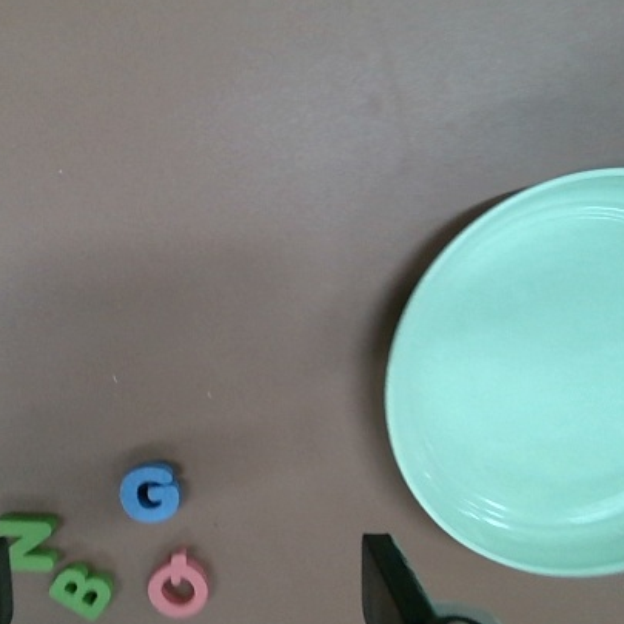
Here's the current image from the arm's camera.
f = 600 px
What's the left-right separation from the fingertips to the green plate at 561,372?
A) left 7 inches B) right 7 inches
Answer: B
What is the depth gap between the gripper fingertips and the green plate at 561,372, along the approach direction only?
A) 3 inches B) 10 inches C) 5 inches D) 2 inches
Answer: C
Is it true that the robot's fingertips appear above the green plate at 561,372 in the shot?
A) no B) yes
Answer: A
